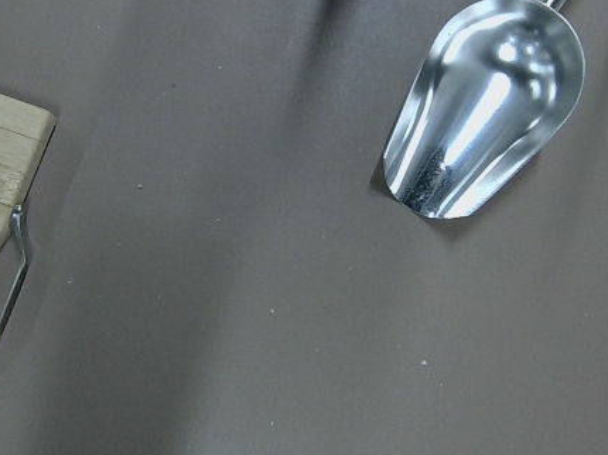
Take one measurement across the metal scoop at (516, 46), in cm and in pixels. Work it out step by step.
True size ~ 9.1 cm
Opposite edges: (469, 5), (577, 99)
Size in the image = sqrt((577 - 469)**2 + (99 - 5)**2) = 143 px
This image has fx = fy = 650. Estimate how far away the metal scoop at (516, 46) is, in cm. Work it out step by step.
Depth = focal length * true size / size in the image = 650 * 9.1 / 143 = 41.4 cm
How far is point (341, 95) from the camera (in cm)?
44.2
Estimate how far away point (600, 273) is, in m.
0.43
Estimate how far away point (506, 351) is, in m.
0.42
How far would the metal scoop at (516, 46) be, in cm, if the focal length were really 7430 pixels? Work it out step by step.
Depth = focal length * true size / size in the image = 7430 * 9.1 / 143 = 472.8 cm
